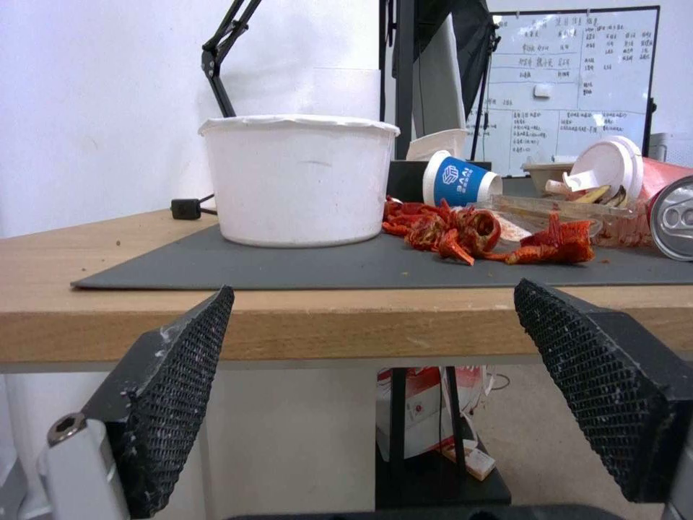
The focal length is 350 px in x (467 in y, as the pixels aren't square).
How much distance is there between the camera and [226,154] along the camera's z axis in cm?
30.7

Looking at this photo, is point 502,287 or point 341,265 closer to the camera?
point 502,287

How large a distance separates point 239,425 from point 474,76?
1344 mm

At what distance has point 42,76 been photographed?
29.94 inches

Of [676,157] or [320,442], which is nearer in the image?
[320,442]

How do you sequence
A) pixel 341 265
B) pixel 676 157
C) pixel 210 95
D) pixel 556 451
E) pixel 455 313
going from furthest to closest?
pixel 676 157
pixel 556 451
pixel 210 95
pixel 341 265
pixel 455 313

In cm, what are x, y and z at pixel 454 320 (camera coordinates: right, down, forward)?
(5.3, 2.0, 17.1)

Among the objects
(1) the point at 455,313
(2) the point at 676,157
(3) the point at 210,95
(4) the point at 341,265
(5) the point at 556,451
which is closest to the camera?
(1) the point at 455,313

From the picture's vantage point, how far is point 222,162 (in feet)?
1.027

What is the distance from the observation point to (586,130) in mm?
2561

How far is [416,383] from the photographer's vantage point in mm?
1164

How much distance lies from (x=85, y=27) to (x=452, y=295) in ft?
2.985

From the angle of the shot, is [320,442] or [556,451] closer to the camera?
[320,442]

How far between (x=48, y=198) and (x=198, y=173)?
0.359 metres

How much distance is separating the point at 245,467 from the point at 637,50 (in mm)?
3124

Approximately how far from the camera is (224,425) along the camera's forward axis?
38.48 inches

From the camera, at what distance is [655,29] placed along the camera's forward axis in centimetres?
242.9

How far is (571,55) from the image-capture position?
7.986ft

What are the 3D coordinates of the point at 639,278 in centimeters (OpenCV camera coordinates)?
(18.3, 0.6, 21.7)

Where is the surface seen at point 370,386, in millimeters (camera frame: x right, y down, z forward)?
(69, 254, 985)

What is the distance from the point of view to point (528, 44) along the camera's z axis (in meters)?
2.427

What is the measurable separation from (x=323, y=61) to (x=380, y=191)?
1.592 feet

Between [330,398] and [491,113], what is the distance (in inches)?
86.55
